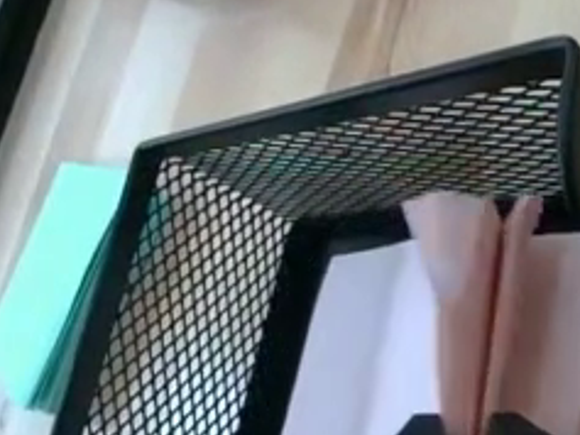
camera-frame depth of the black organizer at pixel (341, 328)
About 178 millimeters.

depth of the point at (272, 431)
About 178 millimeters.

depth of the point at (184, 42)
About 295 millimeters.

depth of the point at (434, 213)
About 116 millimeters.

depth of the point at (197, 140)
About 158 millimeters.

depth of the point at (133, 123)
About 302 millimeters.

